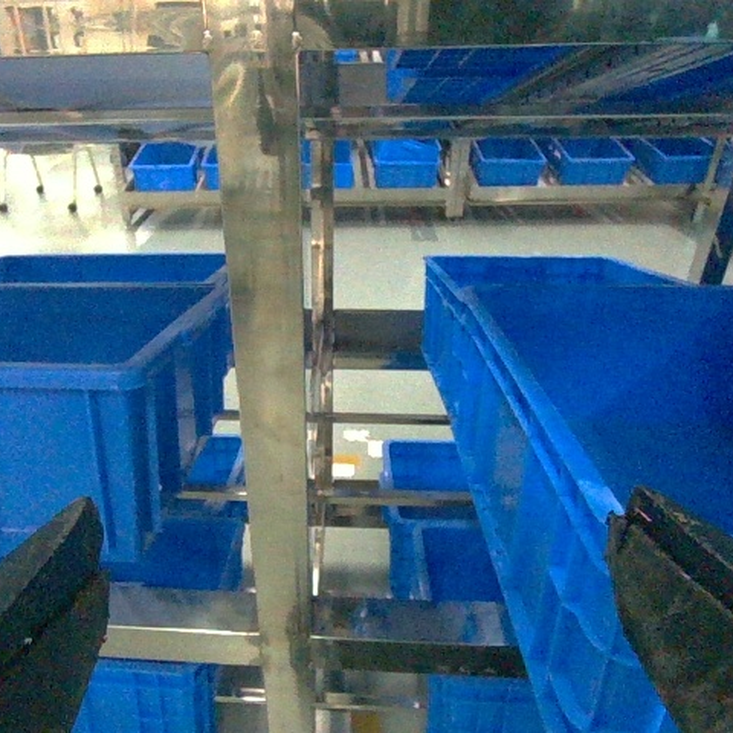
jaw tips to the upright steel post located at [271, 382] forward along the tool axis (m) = 0.205
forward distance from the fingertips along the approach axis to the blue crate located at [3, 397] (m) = 0.309
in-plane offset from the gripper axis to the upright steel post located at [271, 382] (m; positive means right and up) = (-0.026, -0.098)
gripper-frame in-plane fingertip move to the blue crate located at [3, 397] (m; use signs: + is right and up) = (-0.228, -0.173)
